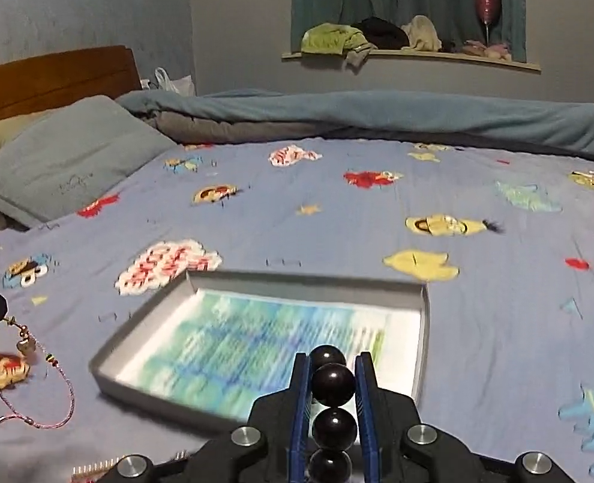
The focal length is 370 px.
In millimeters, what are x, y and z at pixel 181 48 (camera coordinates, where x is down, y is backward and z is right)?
(-1288, -2135, -783)

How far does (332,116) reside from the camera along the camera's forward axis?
115.9 cm

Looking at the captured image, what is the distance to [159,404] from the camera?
26.5 cm

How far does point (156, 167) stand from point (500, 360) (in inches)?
39.88

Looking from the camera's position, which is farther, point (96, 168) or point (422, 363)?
point (96, 168)

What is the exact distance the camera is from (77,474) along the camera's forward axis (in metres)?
0.22

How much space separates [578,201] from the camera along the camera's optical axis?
0.59 m

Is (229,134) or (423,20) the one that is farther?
(423,20)

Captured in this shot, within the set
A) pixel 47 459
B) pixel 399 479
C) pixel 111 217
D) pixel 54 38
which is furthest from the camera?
pixel 54 38

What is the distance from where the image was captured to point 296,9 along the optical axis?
6.612ft

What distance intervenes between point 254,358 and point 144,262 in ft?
0.97

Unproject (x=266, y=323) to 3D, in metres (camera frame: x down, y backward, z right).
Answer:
(0.086, -0.385, -0.033)

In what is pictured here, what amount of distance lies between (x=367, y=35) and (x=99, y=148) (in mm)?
1769

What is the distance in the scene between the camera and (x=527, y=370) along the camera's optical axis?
0.867ft

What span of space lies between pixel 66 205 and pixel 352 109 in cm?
89.4

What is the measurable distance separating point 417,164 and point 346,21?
2103 millimetres

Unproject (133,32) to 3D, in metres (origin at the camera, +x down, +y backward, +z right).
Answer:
(-1.178, -1.685, -0.930)

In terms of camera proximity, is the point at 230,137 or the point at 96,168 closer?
the point at 96,168

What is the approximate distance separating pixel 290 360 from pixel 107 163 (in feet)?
3.10

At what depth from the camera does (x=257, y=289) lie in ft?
1.39

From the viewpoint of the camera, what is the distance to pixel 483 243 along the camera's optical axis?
0.48 meters

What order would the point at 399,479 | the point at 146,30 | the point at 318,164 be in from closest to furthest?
the point at 399,479 → the point at 318,164 → the point at 146,30

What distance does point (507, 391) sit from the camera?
249 millimetres
